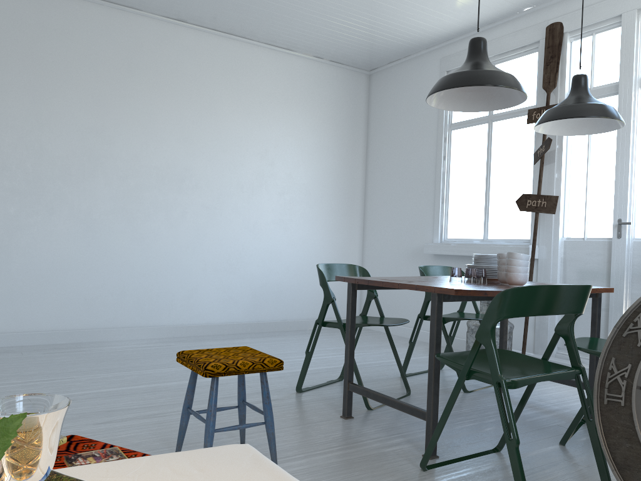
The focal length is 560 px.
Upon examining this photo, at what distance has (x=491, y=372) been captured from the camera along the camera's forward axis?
96.7 inches

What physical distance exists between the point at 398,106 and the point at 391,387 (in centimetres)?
427

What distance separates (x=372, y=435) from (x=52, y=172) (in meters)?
4.37

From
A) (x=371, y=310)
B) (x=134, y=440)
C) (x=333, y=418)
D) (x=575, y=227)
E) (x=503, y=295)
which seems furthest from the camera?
(x=371, y=310)

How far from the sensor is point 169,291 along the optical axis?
21.2 feet

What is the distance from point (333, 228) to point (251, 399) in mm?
4028

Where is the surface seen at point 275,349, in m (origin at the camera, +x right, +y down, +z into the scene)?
(-0.49, 1.06, 5.95)

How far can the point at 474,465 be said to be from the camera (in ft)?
9.60

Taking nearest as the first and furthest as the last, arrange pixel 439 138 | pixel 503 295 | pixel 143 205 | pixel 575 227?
pixel 503 295 < pixel 575 227 < pixel 143 205 < pixel 439 138

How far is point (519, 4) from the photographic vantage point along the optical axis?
5.65m

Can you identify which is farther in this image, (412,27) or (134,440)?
(412,27)

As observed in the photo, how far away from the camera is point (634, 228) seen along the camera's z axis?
487cm

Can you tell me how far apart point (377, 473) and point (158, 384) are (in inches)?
86.5

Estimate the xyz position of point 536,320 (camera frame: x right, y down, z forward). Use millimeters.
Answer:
(2168, 707, 5579)

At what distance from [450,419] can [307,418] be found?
37.6 inches

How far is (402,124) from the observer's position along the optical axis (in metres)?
7.37

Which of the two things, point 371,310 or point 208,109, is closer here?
point 208,109

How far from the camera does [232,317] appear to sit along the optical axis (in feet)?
22.7

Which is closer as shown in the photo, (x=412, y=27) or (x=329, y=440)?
(x=329, y=440)

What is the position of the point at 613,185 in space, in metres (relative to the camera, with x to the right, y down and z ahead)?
(2.66, -0.59, 5.04)

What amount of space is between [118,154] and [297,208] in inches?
92.6

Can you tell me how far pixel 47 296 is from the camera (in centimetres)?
576

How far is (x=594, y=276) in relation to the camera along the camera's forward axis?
515 centimetres
